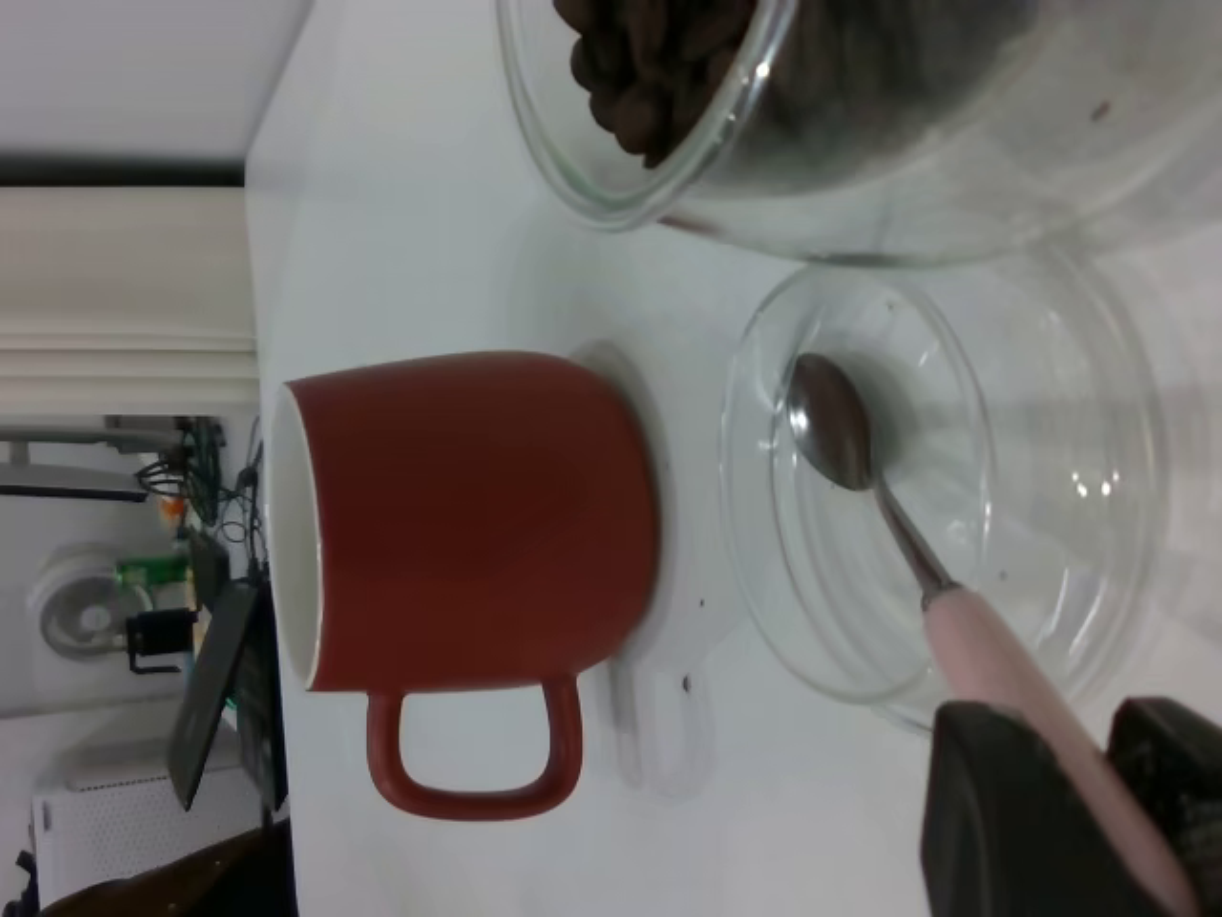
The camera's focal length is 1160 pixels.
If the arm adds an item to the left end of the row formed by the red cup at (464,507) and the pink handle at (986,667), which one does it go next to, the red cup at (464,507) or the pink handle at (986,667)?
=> the red cup
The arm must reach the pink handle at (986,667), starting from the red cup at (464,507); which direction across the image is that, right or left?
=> right
